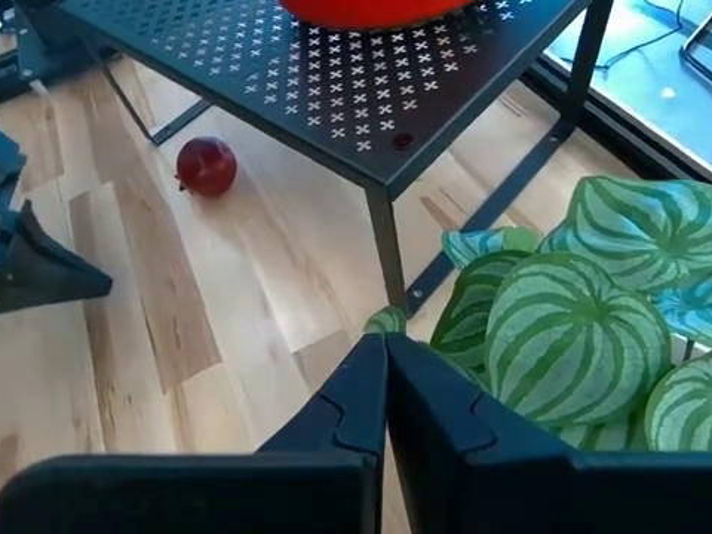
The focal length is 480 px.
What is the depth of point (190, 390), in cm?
31.6
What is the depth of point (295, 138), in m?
0.23
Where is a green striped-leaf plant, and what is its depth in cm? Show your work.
Position in the image: (577, 331)
Edge pixels: (496, 297), (646, 398)
Size in the image = √((646 - 496)² + (398 - 297)²) = 181 px
Physical size ≈ 5.5 cm
Distance from the camera = focal length · physical size / size in the image = 480 · 5.5 / 181 = 14.6 cm
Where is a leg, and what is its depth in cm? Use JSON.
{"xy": [380, 200], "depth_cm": 21.3}
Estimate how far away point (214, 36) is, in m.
0.29
